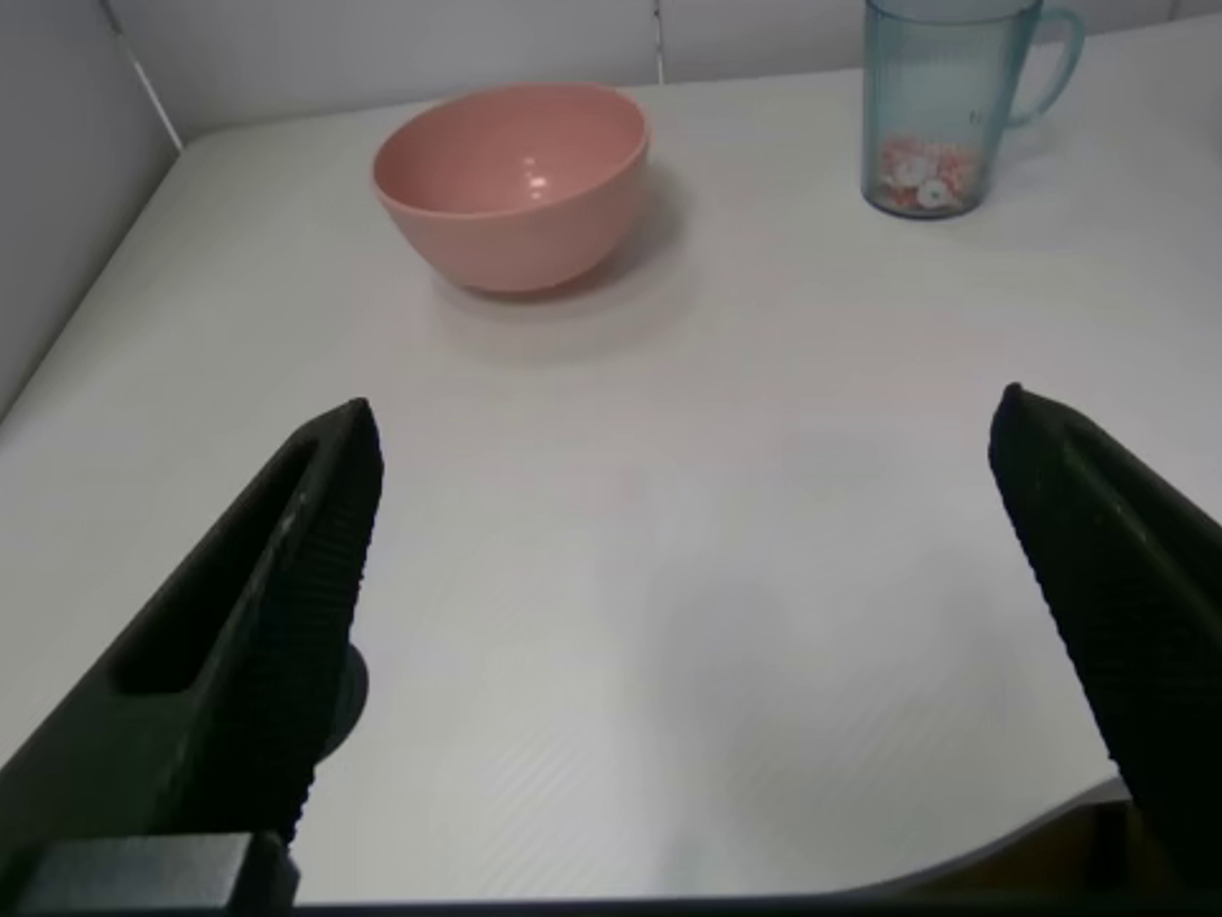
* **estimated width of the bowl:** 143 millimetres
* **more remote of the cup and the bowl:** the bowl
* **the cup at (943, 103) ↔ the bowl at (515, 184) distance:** 244 millimetres
